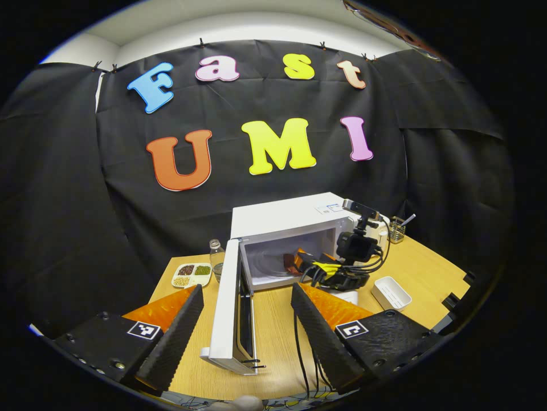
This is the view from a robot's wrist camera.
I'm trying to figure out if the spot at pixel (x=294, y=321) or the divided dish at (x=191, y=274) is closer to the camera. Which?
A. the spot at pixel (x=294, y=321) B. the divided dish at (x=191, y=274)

A

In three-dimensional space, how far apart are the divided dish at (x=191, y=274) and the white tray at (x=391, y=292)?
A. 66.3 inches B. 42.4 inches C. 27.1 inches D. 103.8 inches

C

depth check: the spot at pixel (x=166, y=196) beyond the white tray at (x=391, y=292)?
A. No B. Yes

B

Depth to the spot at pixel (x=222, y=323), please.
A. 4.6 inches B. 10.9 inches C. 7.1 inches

C

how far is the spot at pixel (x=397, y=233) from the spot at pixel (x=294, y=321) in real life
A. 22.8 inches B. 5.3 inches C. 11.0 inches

A

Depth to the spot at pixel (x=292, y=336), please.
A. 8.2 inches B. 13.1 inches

B

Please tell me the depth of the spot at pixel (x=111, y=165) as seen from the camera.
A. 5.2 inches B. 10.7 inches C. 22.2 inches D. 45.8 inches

C

